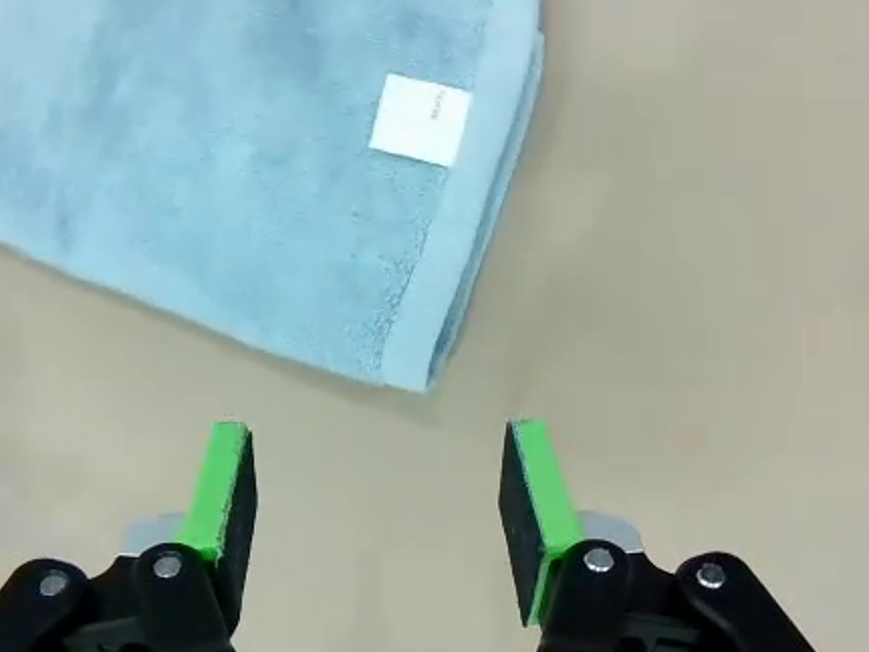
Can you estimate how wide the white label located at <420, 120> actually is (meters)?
Something like 0.035 m.
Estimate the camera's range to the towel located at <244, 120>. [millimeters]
Roughly 306 mm.
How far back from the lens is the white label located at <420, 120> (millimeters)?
292 mm or so.
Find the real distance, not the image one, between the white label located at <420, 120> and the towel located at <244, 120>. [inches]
Just about 3.0 in.
